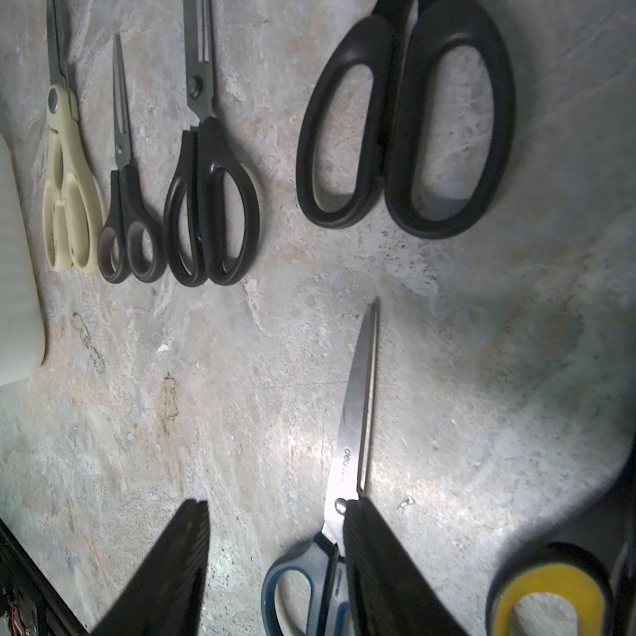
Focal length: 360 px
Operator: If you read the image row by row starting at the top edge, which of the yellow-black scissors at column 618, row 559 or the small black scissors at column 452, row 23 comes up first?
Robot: The small black scissors
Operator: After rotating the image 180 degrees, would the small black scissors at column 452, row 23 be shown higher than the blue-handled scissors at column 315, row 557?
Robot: No
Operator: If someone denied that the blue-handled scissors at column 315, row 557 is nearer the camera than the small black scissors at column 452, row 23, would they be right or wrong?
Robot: Right
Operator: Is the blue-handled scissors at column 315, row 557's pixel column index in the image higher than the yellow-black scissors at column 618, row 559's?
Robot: No
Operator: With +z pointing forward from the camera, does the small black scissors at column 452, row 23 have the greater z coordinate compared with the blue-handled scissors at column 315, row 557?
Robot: No
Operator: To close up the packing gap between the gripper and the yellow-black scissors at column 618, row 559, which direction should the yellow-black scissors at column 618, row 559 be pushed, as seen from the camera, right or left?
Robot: Left
